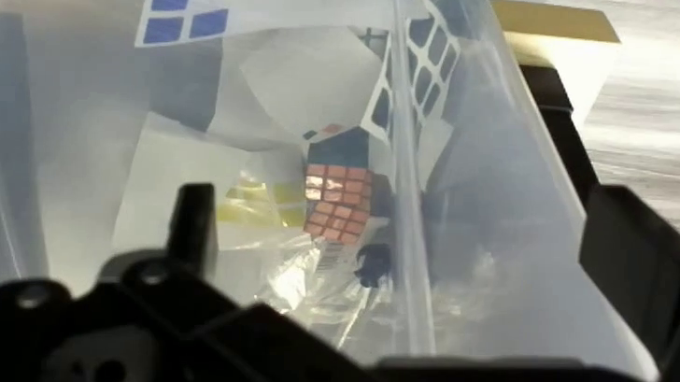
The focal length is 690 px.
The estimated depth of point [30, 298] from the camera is 102 mm.
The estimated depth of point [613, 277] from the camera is 157 mm.
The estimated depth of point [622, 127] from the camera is 1664 mm.
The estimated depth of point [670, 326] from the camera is 137 mm.
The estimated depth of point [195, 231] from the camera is 130 mm.
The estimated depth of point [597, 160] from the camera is 1736 mm.
